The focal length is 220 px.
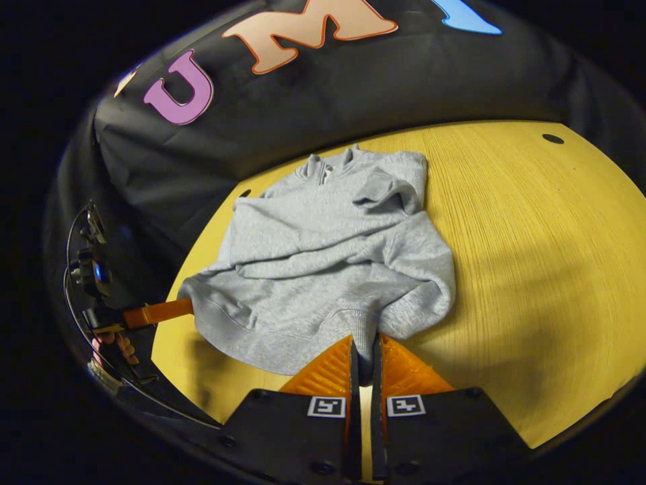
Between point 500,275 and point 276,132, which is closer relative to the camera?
point 500,275

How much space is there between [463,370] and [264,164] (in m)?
0.72

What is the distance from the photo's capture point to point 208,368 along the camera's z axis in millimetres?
245

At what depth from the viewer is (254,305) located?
0.885 ft

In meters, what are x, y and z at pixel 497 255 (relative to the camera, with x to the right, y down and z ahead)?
(0.171, 0.014, 0.163)

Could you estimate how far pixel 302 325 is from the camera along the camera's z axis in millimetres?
217

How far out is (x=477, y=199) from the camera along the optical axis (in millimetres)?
219

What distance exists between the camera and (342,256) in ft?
0.75

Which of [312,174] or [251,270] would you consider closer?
[251,270]

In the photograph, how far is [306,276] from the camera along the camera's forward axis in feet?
0.84

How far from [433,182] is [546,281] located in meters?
0.22

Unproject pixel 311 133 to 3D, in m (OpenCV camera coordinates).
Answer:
(-0.045, -0.338, 0.530)

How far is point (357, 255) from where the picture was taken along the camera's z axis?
0.721ft

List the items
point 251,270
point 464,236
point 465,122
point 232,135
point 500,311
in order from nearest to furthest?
point 500,311 → point 464,236 → point 251,270 → point 465,122 → point 232,135

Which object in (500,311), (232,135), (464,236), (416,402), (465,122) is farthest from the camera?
(232,135)

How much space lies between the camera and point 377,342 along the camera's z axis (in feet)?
0.40

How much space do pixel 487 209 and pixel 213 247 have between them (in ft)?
1.76

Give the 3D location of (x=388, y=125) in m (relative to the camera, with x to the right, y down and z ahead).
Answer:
(0.150, -0.340, 0.458)

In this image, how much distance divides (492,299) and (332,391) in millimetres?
162

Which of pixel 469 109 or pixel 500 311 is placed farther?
pixel 469 109

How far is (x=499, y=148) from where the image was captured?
0.26 m

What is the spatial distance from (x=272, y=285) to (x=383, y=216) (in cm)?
17.2

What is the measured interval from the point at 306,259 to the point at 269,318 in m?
0.10
